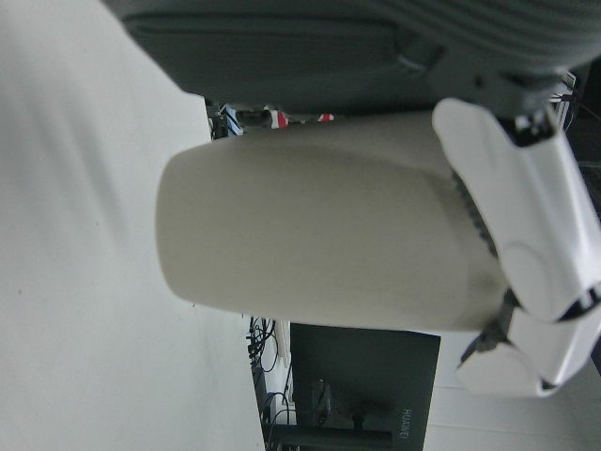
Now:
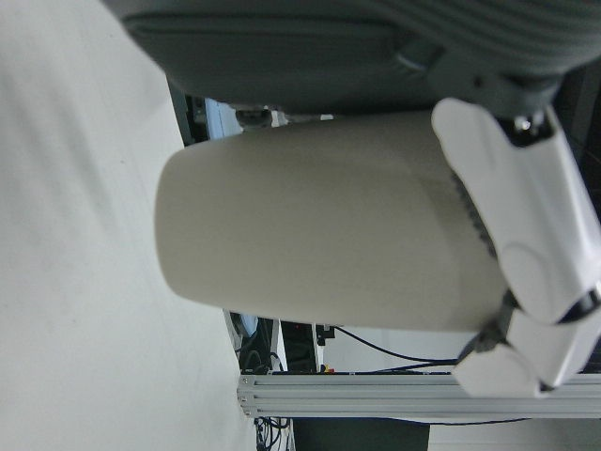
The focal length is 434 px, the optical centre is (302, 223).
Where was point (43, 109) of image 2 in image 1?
out of view
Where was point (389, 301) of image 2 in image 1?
moved
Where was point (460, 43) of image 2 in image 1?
on the gripper
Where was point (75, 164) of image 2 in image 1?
out of view
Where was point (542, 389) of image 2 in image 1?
on the gripper
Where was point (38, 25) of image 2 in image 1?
out of view
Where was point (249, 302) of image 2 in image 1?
moved
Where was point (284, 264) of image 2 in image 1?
moved
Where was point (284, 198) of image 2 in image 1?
moved
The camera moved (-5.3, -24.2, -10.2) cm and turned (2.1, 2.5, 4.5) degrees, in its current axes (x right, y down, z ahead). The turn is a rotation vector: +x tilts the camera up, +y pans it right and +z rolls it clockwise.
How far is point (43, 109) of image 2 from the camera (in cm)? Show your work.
Match in image 1: out of view, so can't triangulate
Depth ≈ 25.3 cm
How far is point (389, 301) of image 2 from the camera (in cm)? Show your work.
Match in image 1: it moved, so can't triangulate
Depth ≈ 10.8 cm
